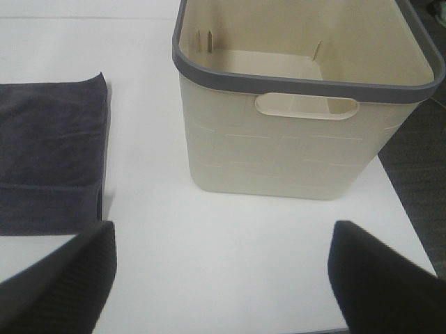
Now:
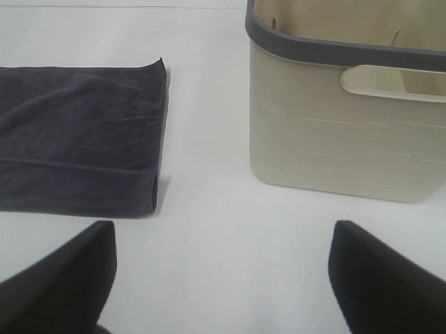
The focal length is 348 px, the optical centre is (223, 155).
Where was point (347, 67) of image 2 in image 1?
[258, 95]
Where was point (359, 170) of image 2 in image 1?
[283, 175]
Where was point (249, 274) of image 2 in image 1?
[192, 275]
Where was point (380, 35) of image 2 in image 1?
[305, 46]
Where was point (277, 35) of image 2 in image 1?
[198, 69]
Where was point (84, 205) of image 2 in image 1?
[29, 224]
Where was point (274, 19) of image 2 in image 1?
[209, 32]
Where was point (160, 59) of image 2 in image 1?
[100, 73]
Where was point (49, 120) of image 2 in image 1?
out of view
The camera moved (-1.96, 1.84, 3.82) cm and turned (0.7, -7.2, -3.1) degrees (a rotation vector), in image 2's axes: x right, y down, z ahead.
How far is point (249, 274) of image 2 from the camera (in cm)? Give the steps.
Same point in image 1: (192, 275)
Lens distortion: small
Without the rotation = (192, 275) rotated by (-0.7, 7.2, 3.1) degrees = (229, 279)
Shift in x = 229 - 249 = -20 px
Pixels from centre = 229 - 223 = 6 px
Depth = (focal length × move right - pixels from centre × move ahead) / shift = (348 × (-1.96) - 6 × 3.82) / (-20) = (-682.08 - 22.92) / (-20) = -705 / (-20) = 35.2 cm
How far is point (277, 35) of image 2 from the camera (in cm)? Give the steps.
Same point in image 1: (198, 69)
Lens distortion: small
Without the rotation = (198, 69) rotated by (-0.7, 7.2, 3.1) degrees = (246, 73)
Shift in y = 73 - 35 = 38 px
Pixels from centre = 73 - 155 = -82 px
Depth = (focal length × move down - pixels from centre × move ahead) / shift = (348 × 1.84 - (-82) × 3.82) / 38 = (640.32 - (-313.24)) / 38 = 953.56 / 38 = 25.1 cm
